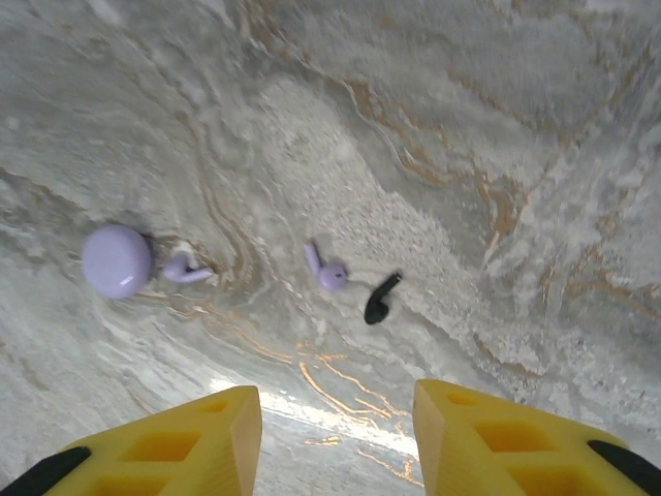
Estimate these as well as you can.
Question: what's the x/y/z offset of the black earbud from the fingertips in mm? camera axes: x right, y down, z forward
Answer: (25, -1, 133)

